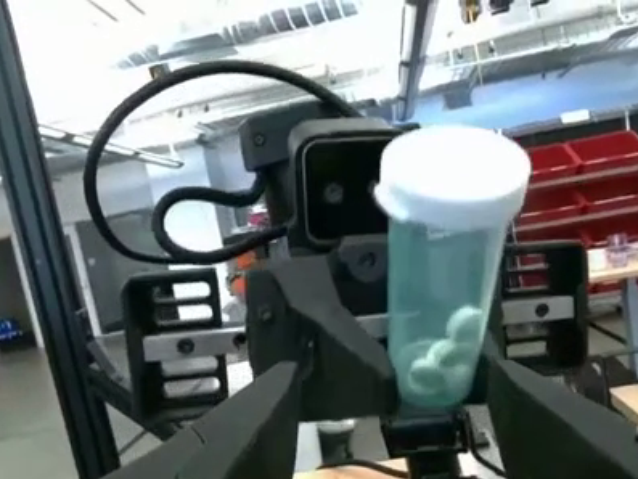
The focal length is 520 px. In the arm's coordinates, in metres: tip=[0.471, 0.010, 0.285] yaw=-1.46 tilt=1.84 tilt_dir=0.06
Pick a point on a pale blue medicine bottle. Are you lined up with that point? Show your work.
Pale blue medicine bottle: at (449, 192)
Spot straight below the gripper: (393, 379)
Error right in the image: about 0.014 m
Error up in the image: about -0.018 m (measured in the arm's xy plane; from this camera angle, the point appears above the landing spot)
Image right, in the arm's axes = (cos(yaw), sin(yaw)) = (cos(-1.46), sin(-1.46)) = (0.111, -0.994)
Image up, in the arm's axes = (-sin(yaw), cos(yaw)) = (0.994, 0.111)
Move = error right * image right + error up * image up = 0.014 * (0.111, -0.994) + (-0.018) * (0.994, 0.111) = (-0.016, -0.016) m
Goal = tip + move = (0.471, 0.010) + (-0.016, -0.016) = (0.455, -0.006) m
Length of the move = sqrt((-0.016)^2 + (-0.016)^2) = 0.023 m
Lined up (within 0.02 m)? 0.023 >= 0.02, so no
